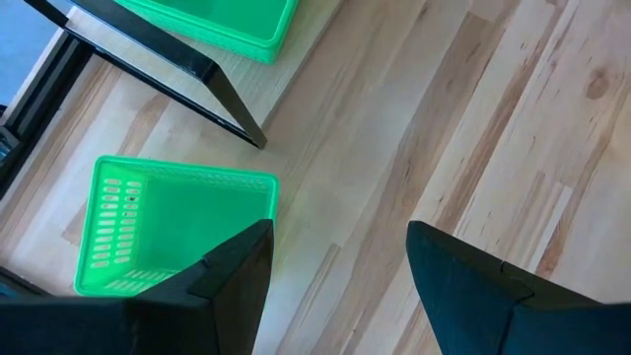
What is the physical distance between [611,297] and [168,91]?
463 mm

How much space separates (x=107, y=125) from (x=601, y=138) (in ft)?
1.634

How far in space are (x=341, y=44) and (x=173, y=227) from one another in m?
0.248

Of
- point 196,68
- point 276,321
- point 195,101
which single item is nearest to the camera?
point 196,68

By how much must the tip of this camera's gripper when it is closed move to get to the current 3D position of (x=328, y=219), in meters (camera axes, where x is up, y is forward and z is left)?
(-0.019, 0.203, -0.001)

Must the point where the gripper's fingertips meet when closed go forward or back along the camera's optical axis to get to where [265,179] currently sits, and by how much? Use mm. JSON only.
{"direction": "forward", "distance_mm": 151}

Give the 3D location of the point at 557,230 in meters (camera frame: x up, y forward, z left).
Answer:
(-0.049, 0.312, -0.237)

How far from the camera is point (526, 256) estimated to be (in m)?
0.310

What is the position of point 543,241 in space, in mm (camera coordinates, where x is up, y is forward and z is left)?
(-60, 311, -222)

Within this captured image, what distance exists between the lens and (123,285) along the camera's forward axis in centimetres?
27.0

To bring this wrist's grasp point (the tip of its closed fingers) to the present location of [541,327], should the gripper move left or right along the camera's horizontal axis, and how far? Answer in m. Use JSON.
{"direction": "right", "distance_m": 0.028}

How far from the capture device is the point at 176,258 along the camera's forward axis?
12.10 inches

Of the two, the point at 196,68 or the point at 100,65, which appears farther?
the point at 100,65

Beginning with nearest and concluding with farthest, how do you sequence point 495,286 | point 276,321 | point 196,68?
point 495,286 → point 196,68 → point 276,321

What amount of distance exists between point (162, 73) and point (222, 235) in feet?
0.512

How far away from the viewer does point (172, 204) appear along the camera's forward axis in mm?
311

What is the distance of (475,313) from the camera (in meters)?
0.071

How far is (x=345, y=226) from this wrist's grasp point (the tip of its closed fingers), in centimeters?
20.4

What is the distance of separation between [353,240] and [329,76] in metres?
0.165

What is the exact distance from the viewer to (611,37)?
327 millimetres

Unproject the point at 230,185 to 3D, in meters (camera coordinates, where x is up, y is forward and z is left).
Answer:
(-0.005, 0.306, 0.084)

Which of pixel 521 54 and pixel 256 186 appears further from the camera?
pixel 521 54

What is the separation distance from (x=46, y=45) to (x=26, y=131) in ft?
0.290

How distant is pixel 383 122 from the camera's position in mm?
320

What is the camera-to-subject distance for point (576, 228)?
0.312 meters

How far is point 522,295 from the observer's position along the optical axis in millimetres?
60
